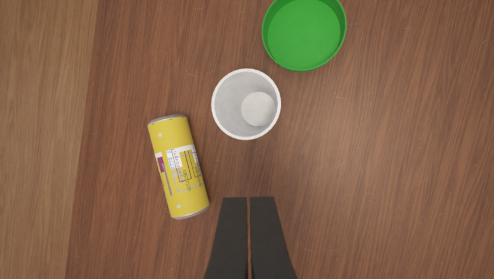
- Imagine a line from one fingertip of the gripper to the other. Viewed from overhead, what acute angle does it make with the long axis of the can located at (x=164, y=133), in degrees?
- Roughly 76°
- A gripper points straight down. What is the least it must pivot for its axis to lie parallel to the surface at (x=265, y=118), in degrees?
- Roughly 90°
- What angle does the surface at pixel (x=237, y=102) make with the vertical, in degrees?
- Roughly 8°
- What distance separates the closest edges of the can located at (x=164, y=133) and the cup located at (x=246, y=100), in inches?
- Roughly 2.5 inches
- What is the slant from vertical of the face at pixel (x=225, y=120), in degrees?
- Roughly 8°
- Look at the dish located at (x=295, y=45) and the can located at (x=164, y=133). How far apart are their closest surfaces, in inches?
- Roughly 5.4 inches
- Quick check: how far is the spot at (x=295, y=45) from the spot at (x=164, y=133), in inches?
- Roughly 8.1 inches
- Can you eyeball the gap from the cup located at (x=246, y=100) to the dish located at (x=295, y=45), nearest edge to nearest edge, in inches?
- Roughly 1.2 inches
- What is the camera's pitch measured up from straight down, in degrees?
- Roughly 12°
